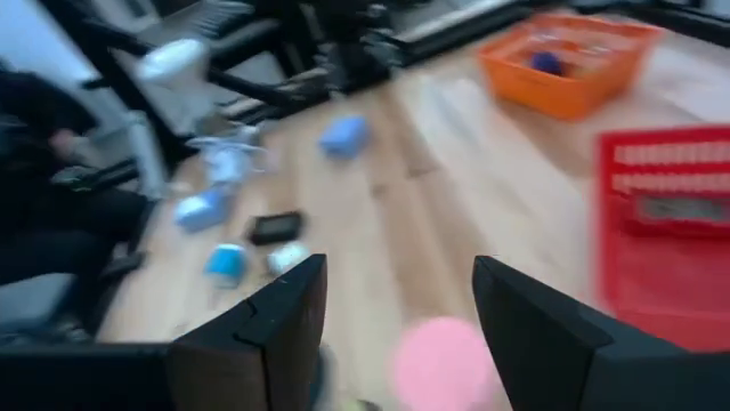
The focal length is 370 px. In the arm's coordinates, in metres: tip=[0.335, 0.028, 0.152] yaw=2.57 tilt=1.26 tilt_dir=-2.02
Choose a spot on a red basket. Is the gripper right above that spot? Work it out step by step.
Red basket: pixel (665, 167)
Going straight down, the gripper lands at: (447, 372)
Gap right in the picture: about 0.174 m
Gap up in the picture: about 0.155 m
Picture right, in the arm's axes = (cos(yaw), sin(yaw)) = (cos(2.57), sin(2.57)) = (-0.841, 0.541)
Picture up, in the arm's axes = (-sin(yaw), cos(yaw)) = (-0.541, -0.841)
Move = gap right * picture right + gap up * picture up = 0.174 * (-0.841, 0.541) + 0.155 * (-0.541, -0.841) = (-0.230, -0.036) m
New position = tip + move = (0.335, 0.028) + (-0.230, -0.036) = (0.105, -0.008) m
Length of the move = sqrt((-0.230)^2 + (-0.036)^2) = 0.233 m
Lined up (within 0.02 m)? 0.233 >= 0.02, so no
